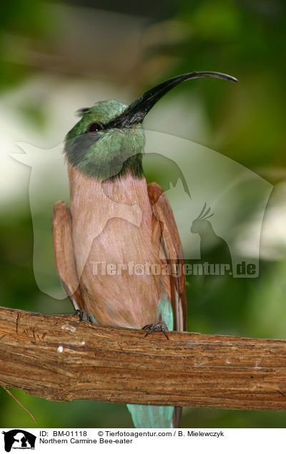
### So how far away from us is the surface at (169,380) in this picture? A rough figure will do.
The surface at (169,380) sits about 0.21 m away.

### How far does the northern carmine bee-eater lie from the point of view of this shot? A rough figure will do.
It's 0.24 m away.

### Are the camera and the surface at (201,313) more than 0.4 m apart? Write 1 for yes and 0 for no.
0

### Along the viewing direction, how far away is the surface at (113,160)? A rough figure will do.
I'd estimate 0.24 m.

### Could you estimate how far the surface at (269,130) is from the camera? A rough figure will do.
Depth: 0.27 m.

